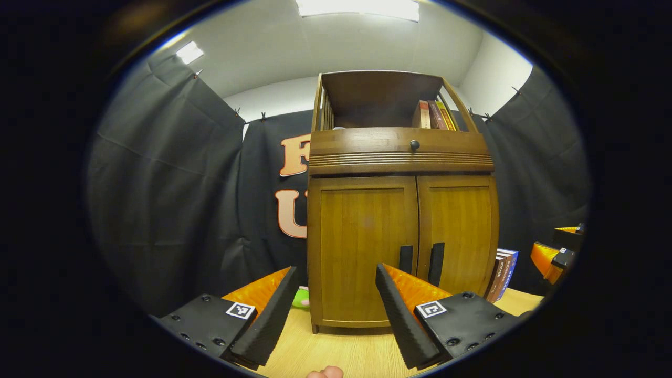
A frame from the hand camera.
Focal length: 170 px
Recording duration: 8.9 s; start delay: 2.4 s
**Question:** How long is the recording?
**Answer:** 8.9 s

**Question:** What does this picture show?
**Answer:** A fisheye view of a brown wooden cabinet in front of black curtains, with a gripper's orange and black jaws in the foreground.

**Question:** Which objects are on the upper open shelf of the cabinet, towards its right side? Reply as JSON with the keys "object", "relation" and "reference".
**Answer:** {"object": "books", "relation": "on", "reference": "upper open shelf of the cabinet"}

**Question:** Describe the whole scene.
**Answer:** A wooden cabinet with two closed doors, a drawer and an open upper shelf stands on a light wooden surface, with books on the shelf and more books beside it on the right. Black curtains hang behind it, with large orange letters partly visible on the left. Black and orange gripper jaws with square printed markers reach in from the bottom of the view.

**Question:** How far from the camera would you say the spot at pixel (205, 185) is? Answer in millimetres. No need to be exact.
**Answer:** Maybe 715 mm.

